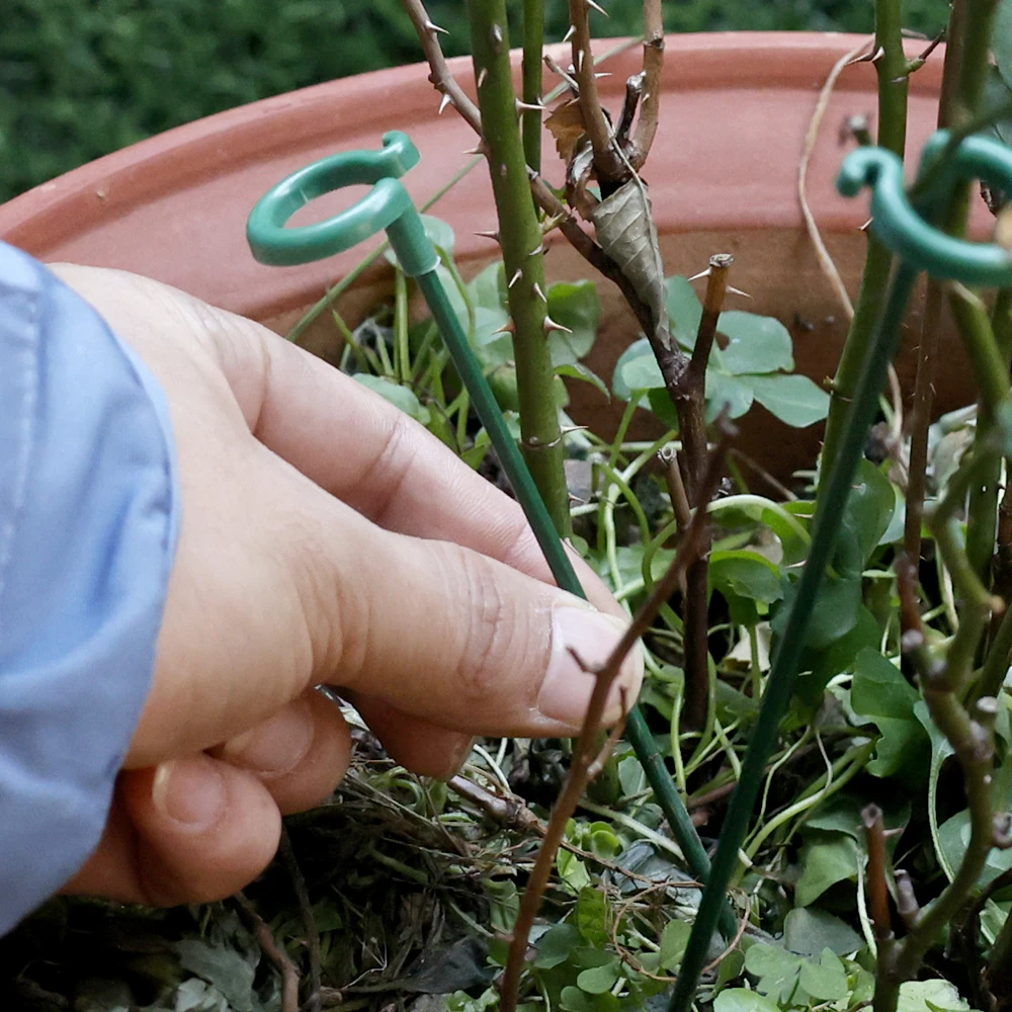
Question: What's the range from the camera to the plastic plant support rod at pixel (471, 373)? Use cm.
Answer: 35.9 cm

